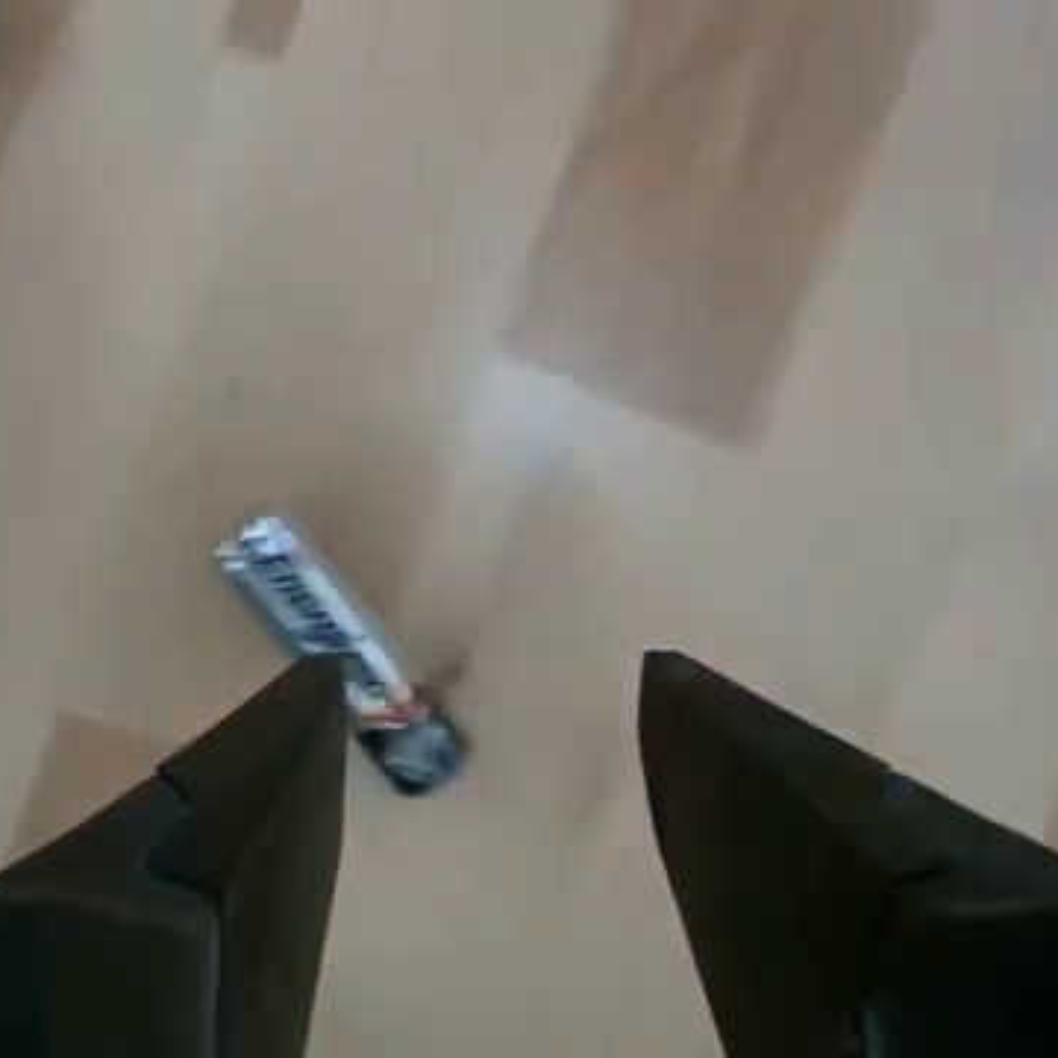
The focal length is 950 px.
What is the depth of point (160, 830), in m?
0.07
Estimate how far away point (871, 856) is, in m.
0.06
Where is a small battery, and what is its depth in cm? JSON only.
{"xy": [271, 559], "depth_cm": 13.5}
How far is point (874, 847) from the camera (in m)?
0.06
